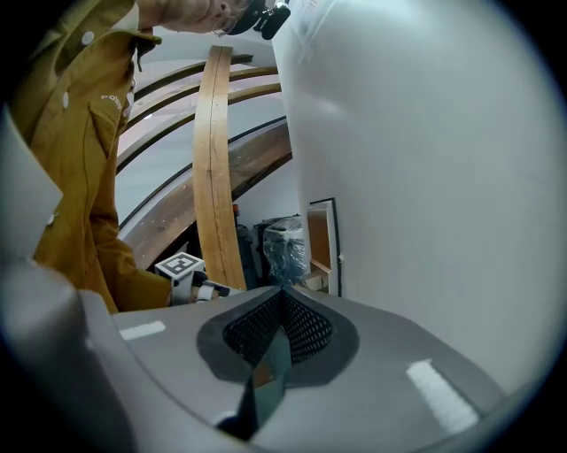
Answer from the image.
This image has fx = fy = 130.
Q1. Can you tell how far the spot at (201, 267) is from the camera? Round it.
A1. I'd estimate 20 centimetres.

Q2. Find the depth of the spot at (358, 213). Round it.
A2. 15 centimetres.

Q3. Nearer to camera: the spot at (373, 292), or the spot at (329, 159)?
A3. The spot at (373, 292) is nearer the lens.

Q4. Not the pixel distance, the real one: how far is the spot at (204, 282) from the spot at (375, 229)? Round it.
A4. About 25 centimetres.

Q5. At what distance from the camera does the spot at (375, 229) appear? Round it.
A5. Maybe 13 centimetres.

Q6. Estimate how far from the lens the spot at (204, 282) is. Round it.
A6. I'd estimate 19 centimetres.

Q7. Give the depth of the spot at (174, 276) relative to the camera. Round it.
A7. 16 centimetres from the camera.

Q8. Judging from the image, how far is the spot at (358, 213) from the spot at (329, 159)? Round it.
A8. It comes to 10 centimetres.

